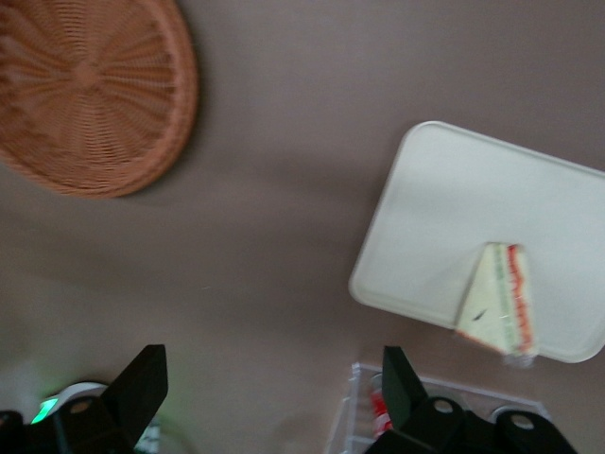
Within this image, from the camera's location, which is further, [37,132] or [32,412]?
[32,412]

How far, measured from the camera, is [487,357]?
0.562m

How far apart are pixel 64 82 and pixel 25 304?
37.7cm

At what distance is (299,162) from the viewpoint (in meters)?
0.477

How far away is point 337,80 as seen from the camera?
1.433ft

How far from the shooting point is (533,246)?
490 mm

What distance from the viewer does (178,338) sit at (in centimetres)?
60.1

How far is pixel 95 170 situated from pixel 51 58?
139mm

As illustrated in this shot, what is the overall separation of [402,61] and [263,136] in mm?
188

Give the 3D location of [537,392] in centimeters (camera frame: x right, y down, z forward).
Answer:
(36.9, 25.5, 57.8)

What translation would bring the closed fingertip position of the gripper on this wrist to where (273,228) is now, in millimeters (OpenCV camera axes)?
(-32, -57, 350)

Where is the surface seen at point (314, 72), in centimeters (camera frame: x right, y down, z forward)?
(1.1, -19.0, 43.6)

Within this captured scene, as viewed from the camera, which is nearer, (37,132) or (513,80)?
(513,80)

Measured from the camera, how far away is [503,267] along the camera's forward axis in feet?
1.579

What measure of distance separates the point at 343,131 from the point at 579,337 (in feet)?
1.497

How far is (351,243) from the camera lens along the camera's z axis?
20.18 inches

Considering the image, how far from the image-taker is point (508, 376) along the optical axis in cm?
57.2

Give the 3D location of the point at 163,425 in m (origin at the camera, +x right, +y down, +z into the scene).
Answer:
(-0.264, 0.360, 0.679)

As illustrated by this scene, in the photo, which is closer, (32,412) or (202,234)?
(202,234)

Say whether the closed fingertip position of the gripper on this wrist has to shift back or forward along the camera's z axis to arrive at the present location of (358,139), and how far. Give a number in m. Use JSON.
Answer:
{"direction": "forward", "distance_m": 0.296}

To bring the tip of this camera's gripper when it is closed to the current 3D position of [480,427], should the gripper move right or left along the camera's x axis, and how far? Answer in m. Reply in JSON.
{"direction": "right", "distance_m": 0.061}

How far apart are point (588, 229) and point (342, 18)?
409 millimetres

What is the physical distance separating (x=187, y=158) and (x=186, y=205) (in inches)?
2.63

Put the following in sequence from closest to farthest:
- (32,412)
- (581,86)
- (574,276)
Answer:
(581,86) < (574,276) < (32,412)

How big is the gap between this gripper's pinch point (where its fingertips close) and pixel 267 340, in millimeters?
443

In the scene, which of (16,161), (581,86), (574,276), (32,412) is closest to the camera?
(581,86)

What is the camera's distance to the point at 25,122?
0.472 meters
